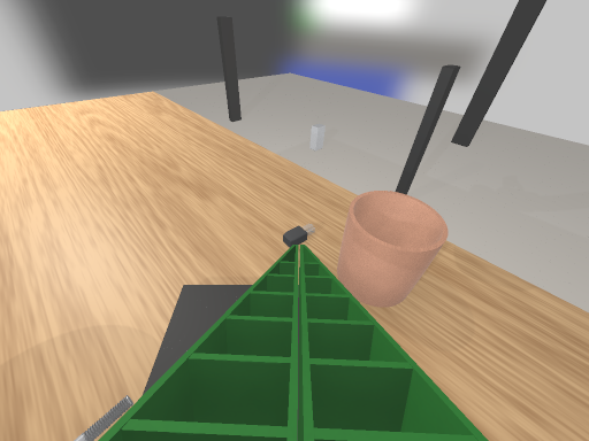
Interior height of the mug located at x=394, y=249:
7.3 cm
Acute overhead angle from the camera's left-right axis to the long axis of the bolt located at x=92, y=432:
50°
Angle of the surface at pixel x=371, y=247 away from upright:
0°
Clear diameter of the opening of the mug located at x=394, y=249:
7.3 cm
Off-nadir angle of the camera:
50°
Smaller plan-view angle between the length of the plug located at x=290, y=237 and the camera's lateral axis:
39°
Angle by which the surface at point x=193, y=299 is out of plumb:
90°
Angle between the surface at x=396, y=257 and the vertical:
0°
